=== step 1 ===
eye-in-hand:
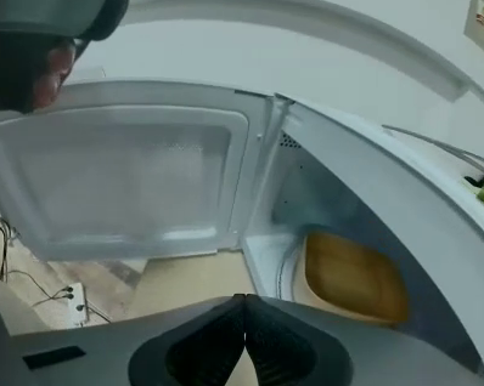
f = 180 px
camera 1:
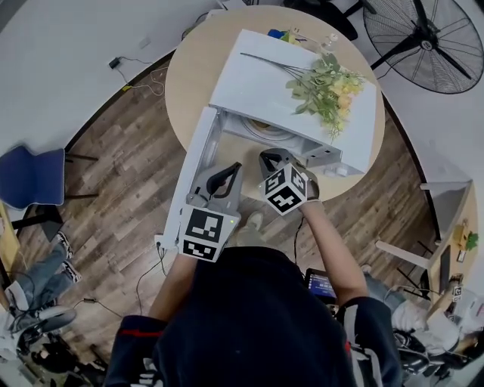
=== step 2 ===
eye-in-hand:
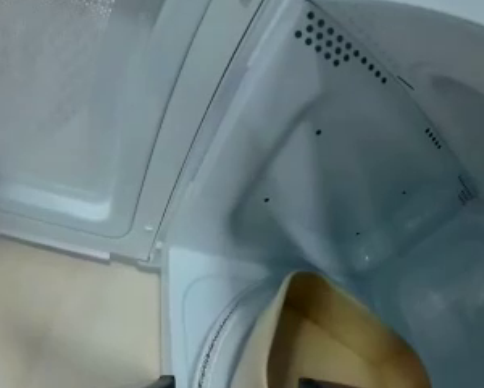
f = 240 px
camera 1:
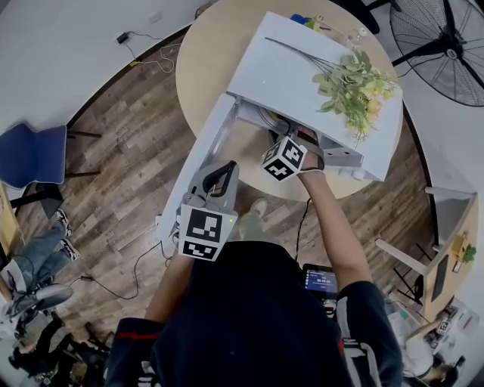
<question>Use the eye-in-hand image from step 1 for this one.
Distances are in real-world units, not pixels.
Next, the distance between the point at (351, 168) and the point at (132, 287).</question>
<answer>Around 1.143 meters</answer>
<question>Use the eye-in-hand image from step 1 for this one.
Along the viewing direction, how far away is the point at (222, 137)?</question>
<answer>Around 0.190 meters</answer>
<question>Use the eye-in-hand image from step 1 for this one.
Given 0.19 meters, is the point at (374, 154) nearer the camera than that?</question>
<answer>Yes</answer>
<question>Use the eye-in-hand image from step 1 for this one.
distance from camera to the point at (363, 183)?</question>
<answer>Around 0.099 meters</answer>
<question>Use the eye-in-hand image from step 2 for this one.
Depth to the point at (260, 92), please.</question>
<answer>Around 0.125 meters</answer>
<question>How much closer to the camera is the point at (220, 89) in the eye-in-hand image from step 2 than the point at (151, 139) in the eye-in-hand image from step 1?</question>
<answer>0.051 meters</answer>
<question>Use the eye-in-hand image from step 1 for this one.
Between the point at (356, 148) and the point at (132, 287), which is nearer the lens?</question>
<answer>The point at (356, 148)</answer>
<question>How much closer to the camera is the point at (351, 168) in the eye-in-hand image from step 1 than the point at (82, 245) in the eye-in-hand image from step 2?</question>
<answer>0.068 meters</answer>
